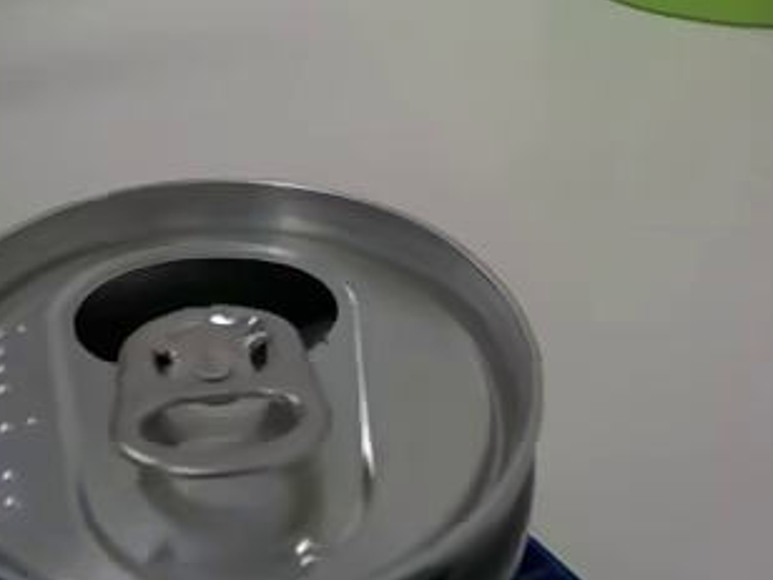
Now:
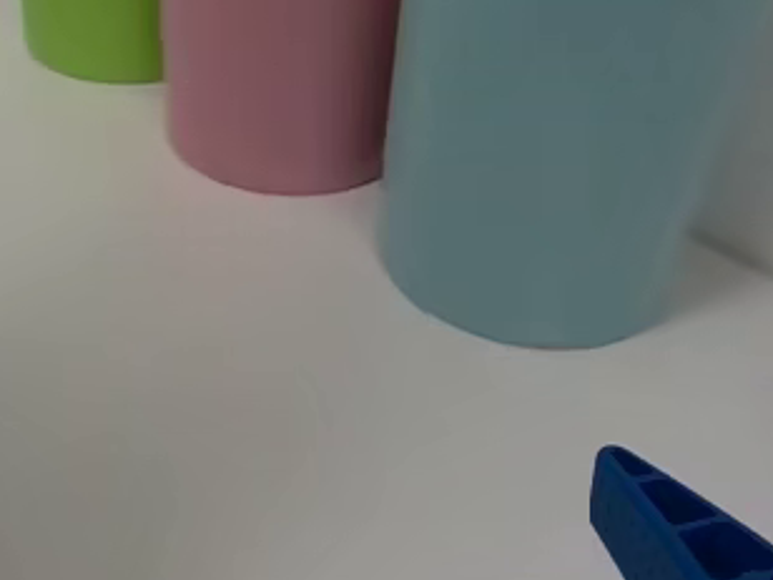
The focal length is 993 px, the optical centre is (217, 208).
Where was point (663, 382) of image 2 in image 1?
out of view
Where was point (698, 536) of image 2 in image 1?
on the gripper
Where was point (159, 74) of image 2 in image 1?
out of view
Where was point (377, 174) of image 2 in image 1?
out of view
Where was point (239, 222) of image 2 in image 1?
out of view
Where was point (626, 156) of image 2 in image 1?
out of view
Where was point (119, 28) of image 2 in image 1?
out of view
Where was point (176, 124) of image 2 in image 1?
out of view
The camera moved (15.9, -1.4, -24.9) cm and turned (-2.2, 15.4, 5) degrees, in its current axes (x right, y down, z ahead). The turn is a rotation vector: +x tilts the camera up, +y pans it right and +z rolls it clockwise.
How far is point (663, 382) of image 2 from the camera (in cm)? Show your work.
Same point in image 1: out of view, so can't triangulate
Depth by eye ≈ 44.0 cm
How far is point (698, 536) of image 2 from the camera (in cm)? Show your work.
Same point in image 1: it moves with the camera, so can't triangulate
Depth by eye ≈ 12.2 cm
